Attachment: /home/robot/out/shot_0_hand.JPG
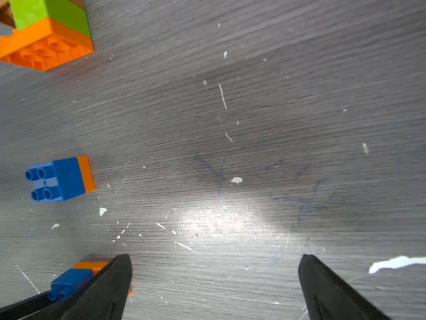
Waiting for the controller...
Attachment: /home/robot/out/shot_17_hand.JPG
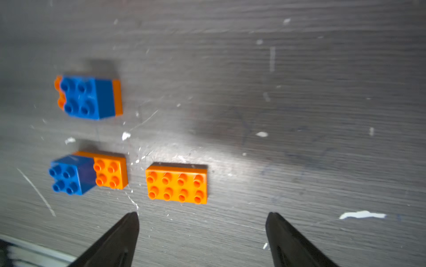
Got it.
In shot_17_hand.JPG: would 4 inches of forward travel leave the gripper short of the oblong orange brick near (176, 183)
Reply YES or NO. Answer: NO
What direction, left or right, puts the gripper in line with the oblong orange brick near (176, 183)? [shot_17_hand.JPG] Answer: left
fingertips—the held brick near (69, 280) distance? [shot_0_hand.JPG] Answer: 6.6 inches
